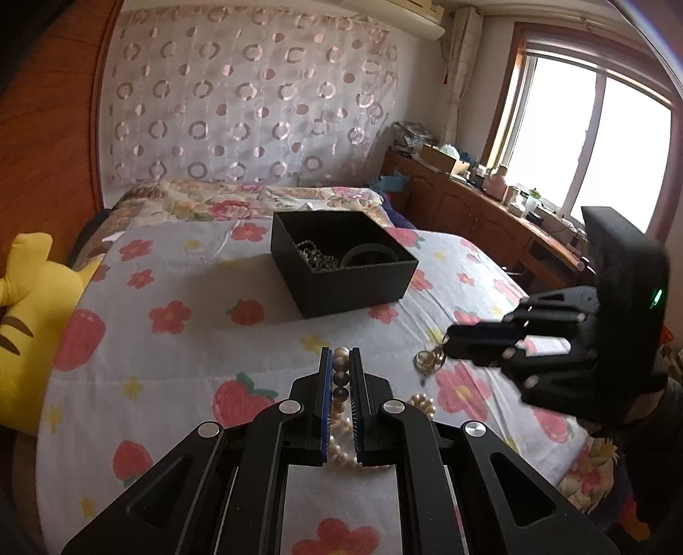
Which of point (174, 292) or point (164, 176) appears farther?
point (164, 176)

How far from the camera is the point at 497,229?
50.86 inches

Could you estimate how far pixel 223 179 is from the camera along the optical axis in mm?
1778

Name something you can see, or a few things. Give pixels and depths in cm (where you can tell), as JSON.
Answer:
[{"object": "open black rectangular cardboard box", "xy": [342, 265]}, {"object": "flower-and-strawberry bedsheet", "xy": [192, 342], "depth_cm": 19.9}, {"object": "bed", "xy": [284, 388]}]

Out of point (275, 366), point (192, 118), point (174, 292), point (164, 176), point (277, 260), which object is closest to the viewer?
point (275, 366)

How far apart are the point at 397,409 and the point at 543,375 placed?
107 mm

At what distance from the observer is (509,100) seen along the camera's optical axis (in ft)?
4.279

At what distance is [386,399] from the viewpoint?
84 millimetres

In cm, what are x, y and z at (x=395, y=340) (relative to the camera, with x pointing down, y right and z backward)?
(5.0, 5.5, -25.7)

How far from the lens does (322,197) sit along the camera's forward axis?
131.5cm

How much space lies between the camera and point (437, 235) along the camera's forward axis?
517 millimetres

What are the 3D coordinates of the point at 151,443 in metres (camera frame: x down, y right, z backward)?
(0.105, -0.130, -0.122)

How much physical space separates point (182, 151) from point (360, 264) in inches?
76.47

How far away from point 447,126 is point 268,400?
7.663 feet

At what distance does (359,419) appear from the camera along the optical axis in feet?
0.244

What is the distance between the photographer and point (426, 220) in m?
1.805

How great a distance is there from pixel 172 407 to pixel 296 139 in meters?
2.092

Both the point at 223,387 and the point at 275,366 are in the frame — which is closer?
the point at 223,387
